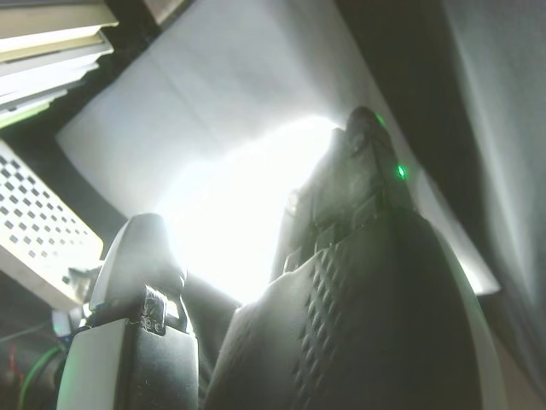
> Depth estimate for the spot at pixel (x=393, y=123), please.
0.480 m
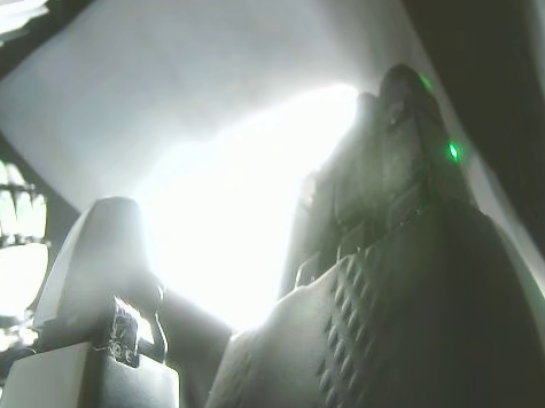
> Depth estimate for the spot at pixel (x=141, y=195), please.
0.515 m
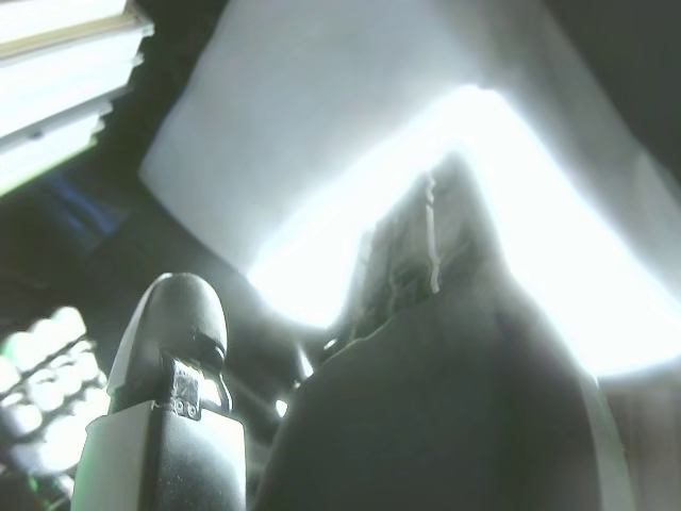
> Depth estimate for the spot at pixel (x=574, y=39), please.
0.345 m
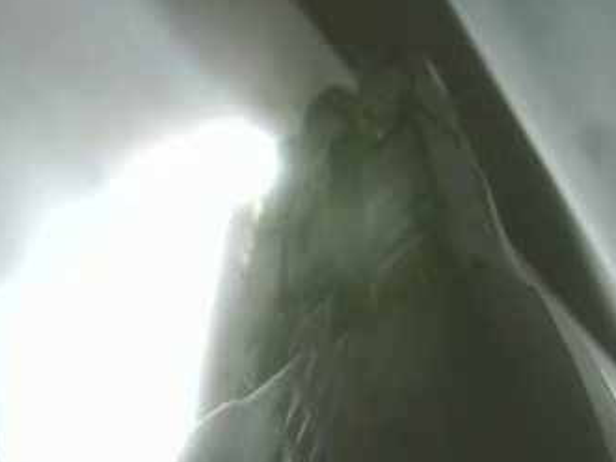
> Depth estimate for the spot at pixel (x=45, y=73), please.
0.405 m
